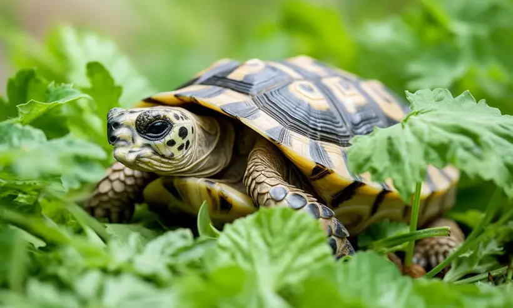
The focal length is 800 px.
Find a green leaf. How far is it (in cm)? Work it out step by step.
Location: (277, 245)
Endpoints: (218, 238), (331, 252)
Size in pixels = √((331 − 218)² + (252 − 238)²) = 114 px
Actual size ≈ 4.1 cm
Depth = focal length × actual size / size in pixels = 800 × 4.1 / 114 = 28.8 cm
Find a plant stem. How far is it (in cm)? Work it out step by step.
Location: (472, 234)
Endpoints: (431, 277), (502, 190)
Size in pixels = √((502 − 431)² + (277 − 190)²) = 112 px
Actual size ≈ 4.9 cm
Depth = focal length × actual size / size in pixels = 800 × 4.9 / 112 = 35.0 cm
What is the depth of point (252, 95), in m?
0.40
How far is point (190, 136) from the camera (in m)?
0.39
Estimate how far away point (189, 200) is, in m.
0.39
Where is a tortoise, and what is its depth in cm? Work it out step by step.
Location: (265, 152)
Endpoints: (109, 134), (456, 171)
Size in pixels = √((456 − 109)² + (171 − 134)²) = 349 px
Actual size ≈ 17.4 cm
Depth = focal length × actual size / size in pixels = 800 × 17.4 / 349 = 39.9 cm
